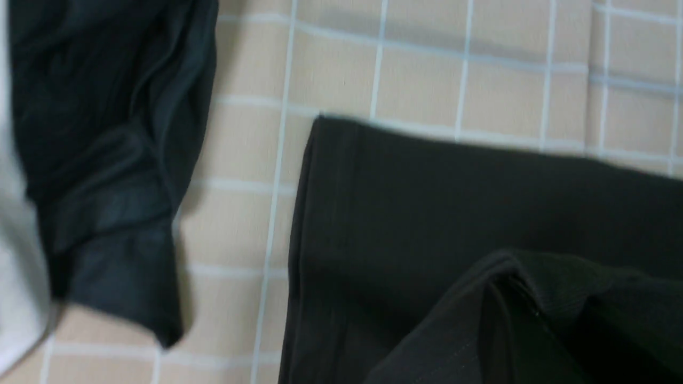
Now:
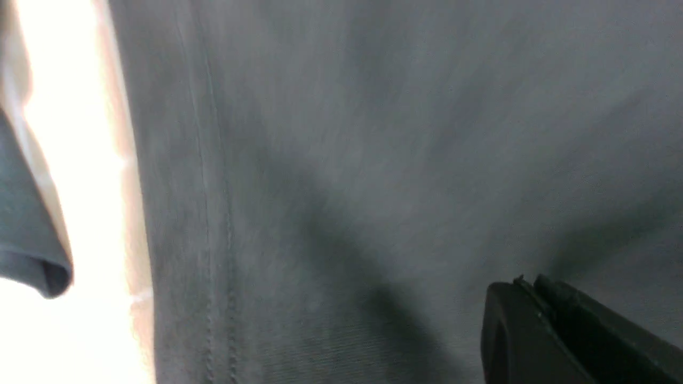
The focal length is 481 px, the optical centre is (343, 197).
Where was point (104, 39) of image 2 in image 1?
[257, 200]
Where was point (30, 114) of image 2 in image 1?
[194, 229]
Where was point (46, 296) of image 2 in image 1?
[160, 345]
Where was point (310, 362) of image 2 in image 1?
out of view
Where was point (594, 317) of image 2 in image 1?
on the gripper
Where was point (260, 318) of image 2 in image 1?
out of view
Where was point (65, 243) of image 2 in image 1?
[186, 314]
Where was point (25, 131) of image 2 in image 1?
[187, 238]
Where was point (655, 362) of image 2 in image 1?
on the gripper
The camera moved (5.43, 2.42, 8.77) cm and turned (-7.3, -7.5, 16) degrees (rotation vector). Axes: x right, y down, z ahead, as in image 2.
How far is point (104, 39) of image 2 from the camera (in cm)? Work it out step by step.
Match in image 1: (257, 200)
Lens distortion: small
With the camera's turn undone = (257, 200) rotated by (7.3, 7.5, -16) degrees = (316, 154)
Shift in x = 316 - 104 = 212 px
Pixels from centre = 316 - 343 = -27 px
Depth = (focal length * move right - pixels from centre * move ahead) / shift = (481 * 5.43 - (-27) * 8.77) / 212 = (2611.83 - (-236.79)) / 212 = 2848.62 / 212 = 13.4 cm
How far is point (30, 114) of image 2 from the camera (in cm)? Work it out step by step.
Match in image 1: (194, 229)
Lens distortion: small
With the camera's turn undone = (194, 229) rotated by (7.3, 7.5, -16) degrees = (266, 198)
Shift in x = 266 - 30 = 236 px
Pixels from centre = 266 - 343 = -77 px
Depth = (focal length * move right - pixels from centre * move ahead) / shift = (481 * 5.43 - (-77) * 8.77) / 236 = (2611.83 - (-675.29)) / 236 = 3287.12 / 236 = 13.9 cm
